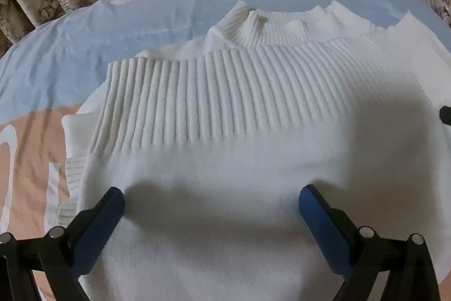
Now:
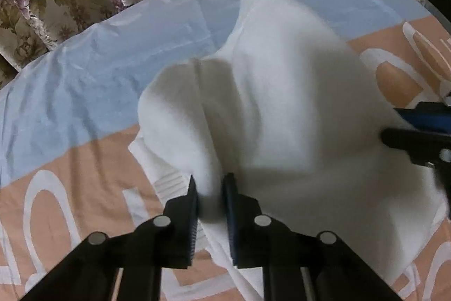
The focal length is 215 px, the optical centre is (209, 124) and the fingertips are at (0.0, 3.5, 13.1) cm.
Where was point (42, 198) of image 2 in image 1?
[2, 149]
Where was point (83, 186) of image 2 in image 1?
[27, 147]
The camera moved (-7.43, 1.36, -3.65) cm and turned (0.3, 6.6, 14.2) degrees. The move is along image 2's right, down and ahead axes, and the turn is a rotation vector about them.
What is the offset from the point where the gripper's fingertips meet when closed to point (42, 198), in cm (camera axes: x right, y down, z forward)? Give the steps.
Same point in image 1: (2, 149)
Lens distortion: too large to triangulate
Depth: about 17.8 cm
Right of the camera: about -19.0 cm
Down from the camera: about 8.4 cm
From the fingertips = (right, down, depth) - fingertips = (-19.0, 8.4, 17.8) - (0.0, 3.5, 13.1) = (-19.0, 4.9, 4.7) cm
Between the fingers? no
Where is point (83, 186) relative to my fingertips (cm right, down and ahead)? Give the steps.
Same point in image 1: (27, 147)
Lens distortion: too large to triangulate
Depth: about 18.1 cm
Right of the camera: about -12.6 cm
Down from the camera: about 6.2 cm
From the fingertips = (right, down, depth) - fingertips = (-12.6, 6.2, 18.1) - (0.0, 3.5, 13.1) = (-12.6, 2.7, 5.0) cm
Between the fingers? no
